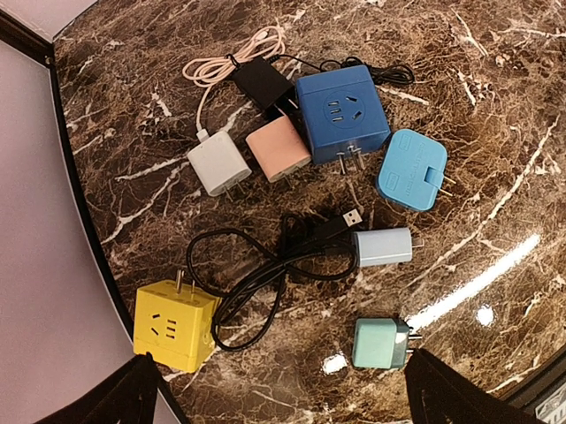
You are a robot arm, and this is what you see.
If I poke the white charger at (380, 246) on its right side, will it slide toward the centre of the photo?
Yes.
Reading the picture upward from its lower edge, which comes last, the blue square adapter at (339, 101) or the white charger?
The blue square adapter.
From the camera's view, which side of the gripper is the blue square adapter on, right or left?
Right.
